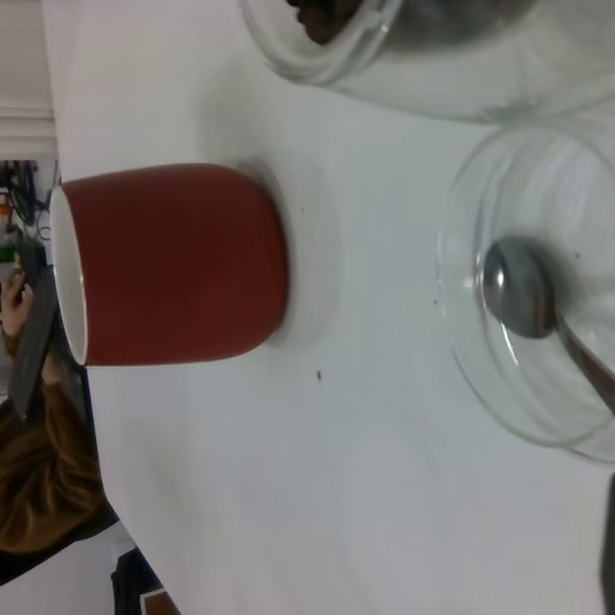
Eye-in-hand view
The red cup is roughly 4.5 in across.
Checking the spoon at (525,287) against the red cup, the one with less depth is the spoon.
